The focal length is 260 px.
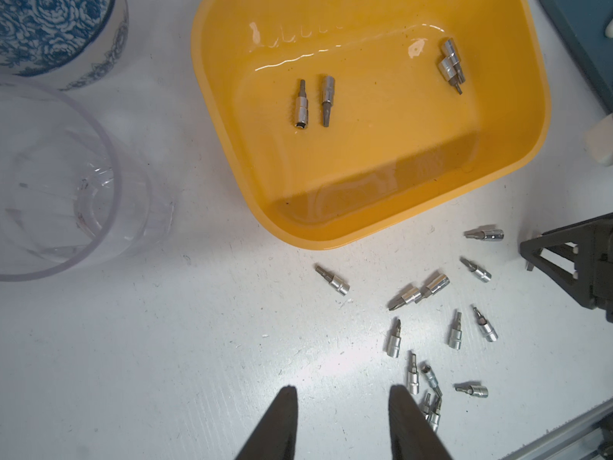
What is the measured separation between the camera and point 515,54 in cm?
21.8

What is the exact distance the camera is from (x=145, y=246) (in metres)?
0.213

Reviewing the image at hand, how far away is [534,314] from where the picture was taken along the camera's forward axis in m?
0.268

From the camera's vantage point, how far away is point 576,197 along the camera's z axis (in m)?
0.280

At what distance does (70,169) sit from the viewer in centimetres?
18.5

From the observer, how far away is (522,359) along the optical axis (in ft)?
0.866

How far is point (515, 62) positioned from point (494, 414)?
1.070 ft

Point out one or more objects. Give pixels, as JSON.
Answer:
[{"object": "clear glass", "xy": [20, 178]}]

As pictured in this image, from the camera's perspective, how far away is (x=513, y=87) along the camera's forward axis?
0.225m

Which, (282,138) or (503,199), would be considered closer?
(282,138)

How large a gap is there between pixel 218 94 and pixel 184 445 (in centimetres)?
26.1

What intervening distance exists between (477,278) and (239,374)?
0.817ft

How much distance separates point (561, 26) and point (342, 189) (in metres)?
0.307

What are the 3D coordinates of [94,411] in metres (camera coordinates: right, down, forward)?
(-0.165, 0.133, 0.206)

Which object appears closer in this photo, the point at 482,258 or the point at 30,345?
the point at 30,345

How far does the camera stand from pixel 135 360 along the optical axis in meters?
0.211

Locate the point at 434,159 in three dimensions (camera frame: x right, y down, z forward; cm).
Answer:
(12.8, -6.5, 25.2)
